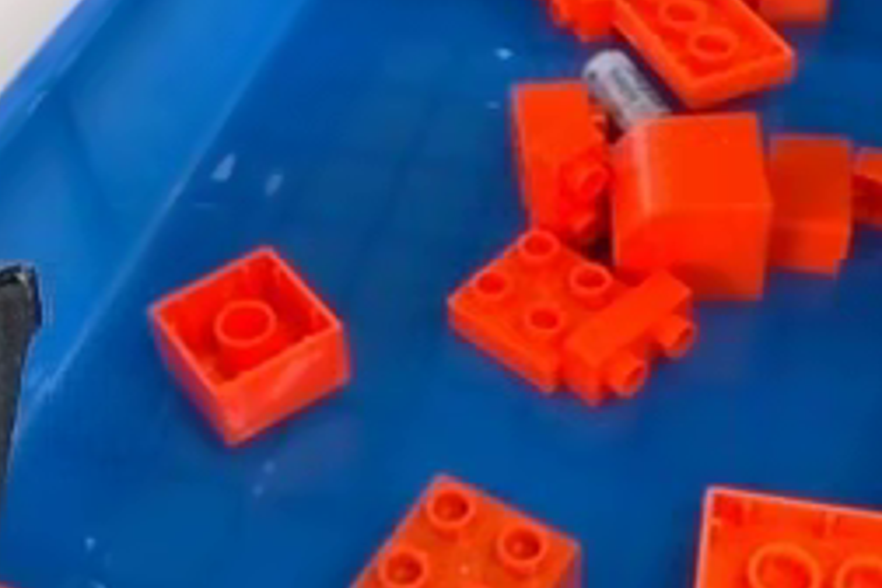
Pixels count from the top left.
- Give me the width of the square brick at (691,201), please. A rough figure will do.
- 3 cm
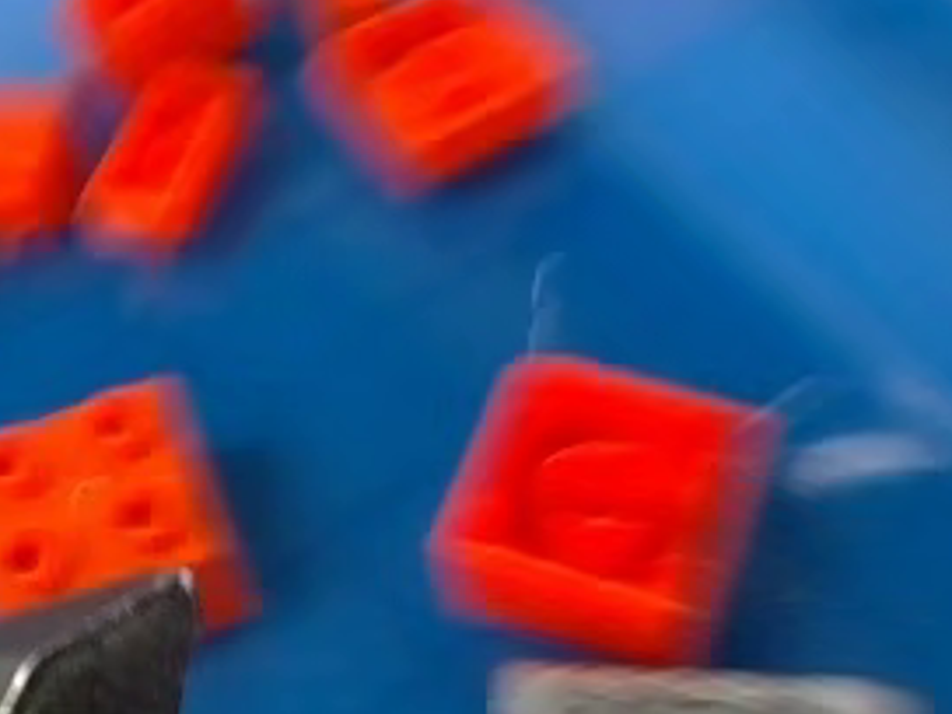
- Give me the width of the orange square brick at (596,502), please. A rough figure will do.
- 4 cm
